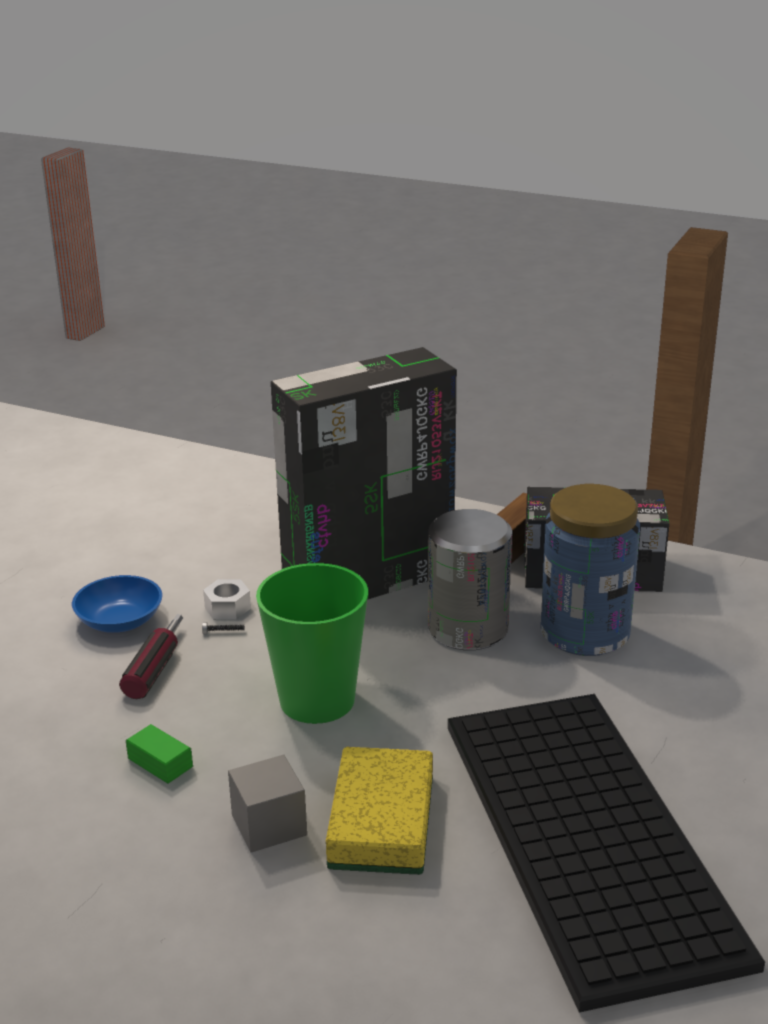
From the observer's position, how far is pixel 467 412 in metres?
3.876

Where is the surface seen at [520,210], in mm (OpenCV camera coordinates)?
(556, -1228, 5543)

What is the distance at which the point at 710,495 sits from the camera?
11.253 ft

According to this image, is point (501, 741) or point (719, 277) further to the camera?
point (719, 277)

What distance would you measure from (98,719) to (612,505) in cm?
47.6

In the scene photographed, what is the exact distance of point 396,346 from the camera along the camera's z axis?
4308mm

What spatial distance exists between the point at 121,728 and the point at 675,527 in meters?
1.910

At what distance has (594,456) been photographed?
11.896 feet

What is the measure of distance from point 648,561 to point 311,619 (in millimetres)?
340

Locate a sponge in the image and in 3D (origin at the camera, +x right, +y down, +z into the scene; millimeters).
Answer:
(380, 811), at (-3, 221, 1005)

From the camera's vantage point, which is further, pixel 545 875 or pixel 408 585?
pixel 408 585

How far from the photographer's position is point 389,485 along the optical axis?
1256 millimetres

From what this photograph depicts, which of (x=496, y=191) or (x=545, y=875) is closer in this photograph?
(x=545, y=875)

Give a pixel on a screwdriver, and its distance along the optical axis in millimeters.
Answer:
[150,661], 1180 millimeters

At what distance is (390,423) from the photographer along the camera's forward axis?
4.023 feet

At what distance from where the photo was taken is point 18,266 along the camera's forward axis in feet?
16.495

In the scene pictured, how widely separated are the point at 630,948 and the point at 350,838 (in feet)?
0.689

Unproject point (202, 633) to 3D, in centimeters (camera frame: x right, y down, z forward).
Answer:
(-16.7, 11.2, 125.3)

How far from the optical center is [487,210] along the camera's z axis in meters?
5.549
